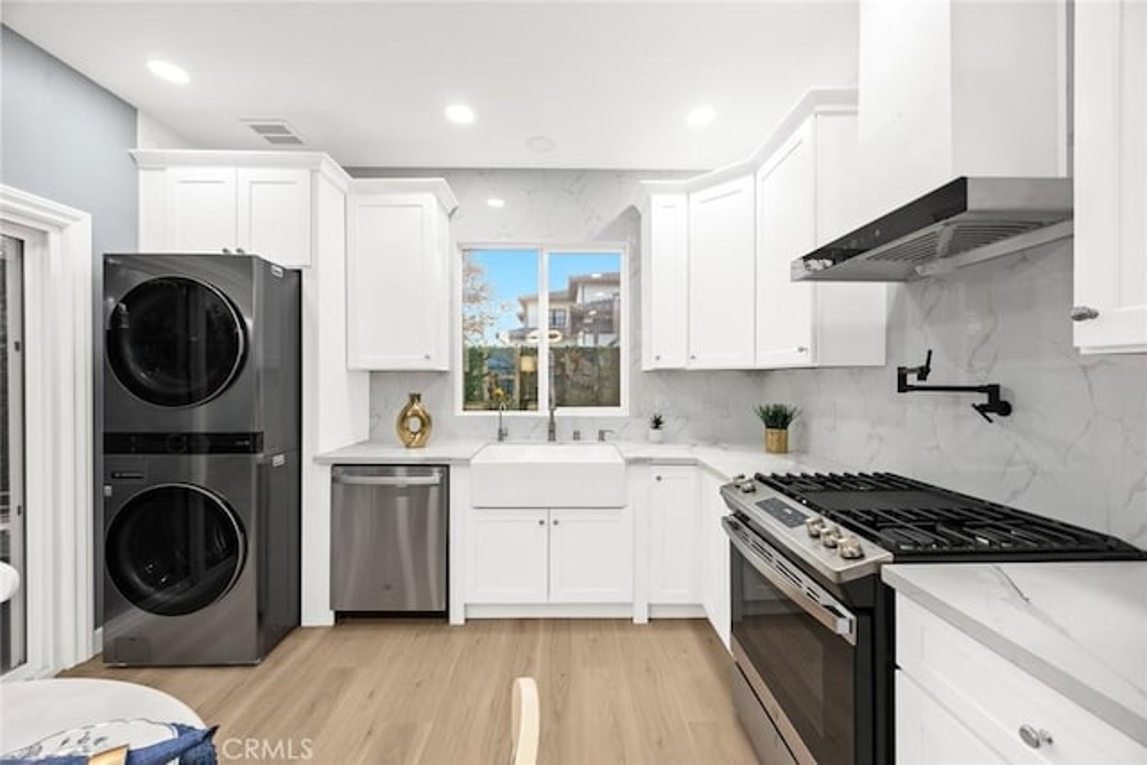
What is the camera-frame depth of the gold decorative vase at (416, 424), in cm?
332.8
